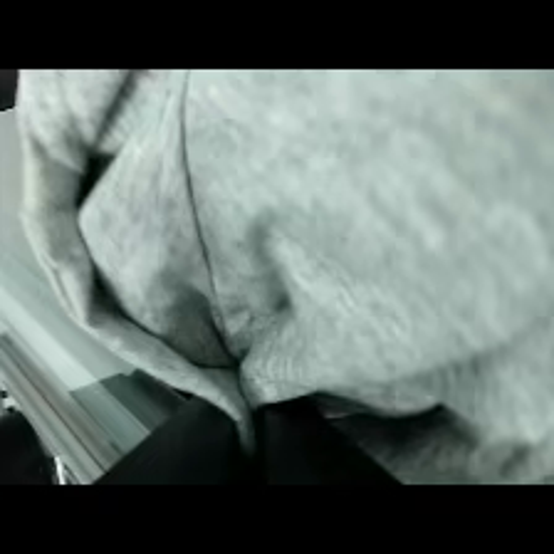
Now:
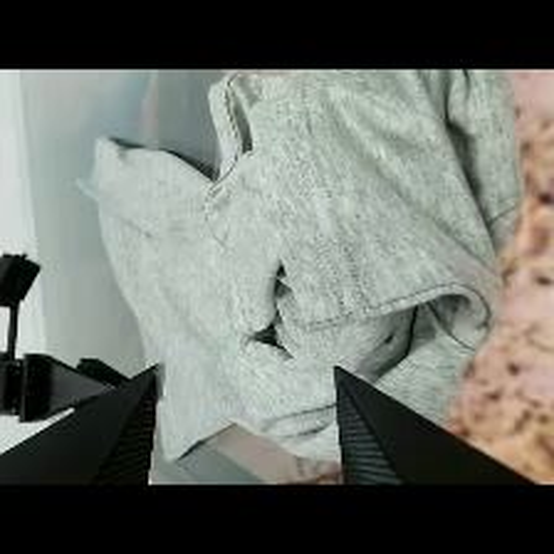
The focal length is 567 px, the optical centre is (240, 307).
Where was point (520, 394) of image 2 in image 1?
out of view
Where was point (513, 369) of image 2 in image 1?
out of view
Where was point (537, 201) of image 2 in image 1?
out of view
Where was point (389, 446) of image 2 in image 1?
on the gripper
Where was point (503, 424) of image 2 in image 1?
out of view
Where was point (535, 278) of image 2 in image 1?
out of view
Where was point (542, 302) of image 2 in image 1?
out of view
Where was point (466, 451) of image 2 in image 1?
on the gripper
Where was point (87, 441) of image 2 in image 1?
on the gripper
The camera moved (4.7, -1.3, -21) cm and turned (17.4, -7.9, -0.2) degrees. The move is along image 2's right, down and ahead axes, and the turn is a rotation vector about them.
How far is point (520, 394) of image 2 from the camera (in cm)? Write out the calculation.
In image 1: out of view, so can't triangulate
Depth ≈ 19.6 cm
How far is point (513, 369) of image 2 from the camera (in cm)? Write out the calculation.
In image 1: out of view, so can't triangulate
Depth ≈ 19.7 cm
